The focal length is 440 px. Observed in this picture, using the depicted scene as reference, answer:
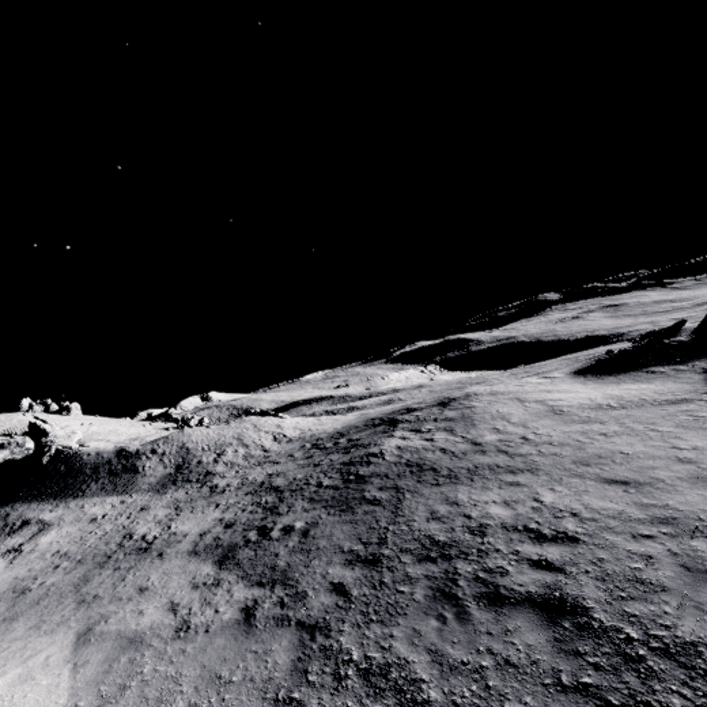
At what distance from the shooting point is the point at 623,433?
46.7 ft

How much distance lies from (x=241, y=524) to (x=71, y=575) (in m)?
6.02

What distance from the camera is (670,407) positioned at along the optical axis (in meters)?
16.4

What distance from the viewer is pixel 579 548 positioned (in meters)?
8.32

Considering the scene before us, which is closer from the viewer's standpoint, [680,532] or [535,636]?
[535,636]

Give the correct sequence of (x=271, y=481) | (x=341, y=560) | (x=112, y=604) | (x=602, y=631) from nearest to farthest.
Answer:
(x=602, y=631) < (x=341, y=560) < (x=112, y=604) < (x=271, y=481)

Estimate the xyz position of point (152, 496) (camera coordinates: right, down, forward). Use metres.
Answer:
(-11.23, 8.13, 24.22)

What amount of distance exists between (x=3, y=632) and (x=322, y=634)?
9419 mm

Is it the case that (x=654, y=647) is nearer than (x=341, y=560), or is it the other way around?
(x=654, y=647)

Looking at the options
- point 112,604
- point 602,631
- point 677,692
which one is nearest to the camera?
point 677,692

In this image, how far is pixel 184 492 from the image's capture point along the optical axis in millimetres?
23372

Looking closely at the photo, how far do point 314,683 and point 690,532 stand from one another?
7.18m

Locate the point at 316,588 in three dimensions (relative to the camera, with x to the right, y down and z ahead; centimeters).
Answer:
(-81, 509, 930)

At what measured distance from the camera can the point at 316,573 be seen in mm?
9927

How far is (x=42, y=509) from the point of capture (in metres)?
26.2

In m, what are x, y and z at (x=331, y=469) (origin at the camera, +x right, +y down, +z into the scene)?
(-0.95, 4.96, 18.19)

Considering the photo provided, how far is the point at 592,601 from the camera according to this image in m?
6.83

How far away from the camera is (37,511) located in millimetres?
25910

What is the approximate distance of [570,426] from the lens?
16249 millimetres

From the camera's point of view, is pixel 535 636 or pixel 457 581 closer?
pixel 535 636

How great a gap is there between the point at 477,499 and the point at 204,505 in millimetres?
13223

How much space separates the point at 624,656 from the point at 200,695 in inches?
253

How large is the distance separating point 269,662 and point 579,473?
893 cm
